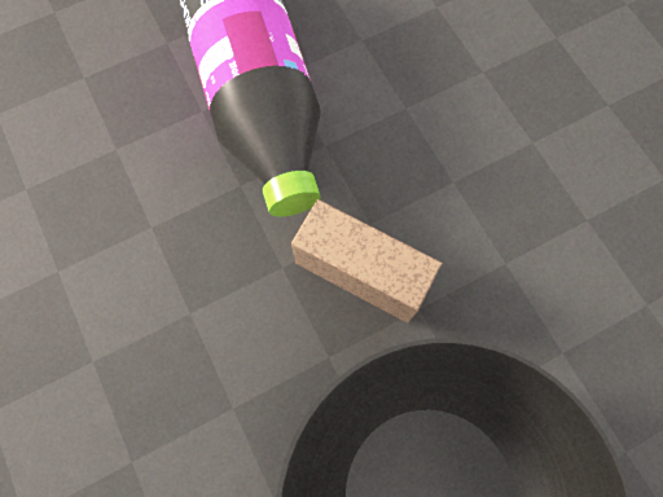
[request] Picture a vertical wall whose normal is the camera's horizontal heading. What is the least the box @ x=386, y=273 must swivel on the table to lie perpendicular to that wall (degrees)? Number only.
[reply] 62
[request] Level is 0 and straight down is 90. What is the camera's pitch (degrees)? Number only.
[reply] 73
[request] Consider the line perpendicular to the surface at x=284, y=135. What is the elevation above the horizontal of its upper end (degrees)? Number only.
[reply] 59
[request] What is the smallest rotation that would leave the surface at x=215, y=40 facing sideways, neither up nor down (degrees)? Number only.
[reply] 59
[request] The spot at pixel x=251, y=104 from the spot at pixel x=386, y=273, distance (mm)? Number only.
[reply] 115
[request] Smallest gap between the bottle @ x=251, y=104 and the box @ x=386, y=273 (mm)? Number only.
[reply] 4
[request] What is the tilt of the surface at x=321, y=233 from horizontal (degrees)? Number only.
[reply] 0
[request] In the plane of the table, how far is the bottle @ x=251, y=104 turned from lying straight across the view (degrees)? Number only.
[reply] 72
